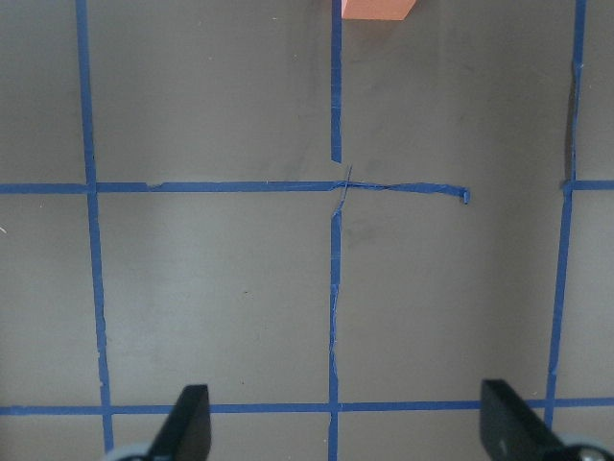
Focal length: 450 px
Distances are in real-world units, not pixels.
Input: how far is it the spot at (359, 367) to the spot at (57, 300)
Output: 12.9 inches
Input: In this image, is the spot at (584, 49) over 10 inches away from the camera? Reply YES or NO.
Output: YES
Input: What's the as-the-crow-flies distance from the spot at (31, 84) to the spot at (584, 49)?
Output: 21.4 inches
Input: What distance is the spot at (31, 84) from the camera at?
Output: 16.9 inches
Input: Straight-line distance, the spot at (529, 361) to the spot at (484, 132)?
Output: 10.0 inches
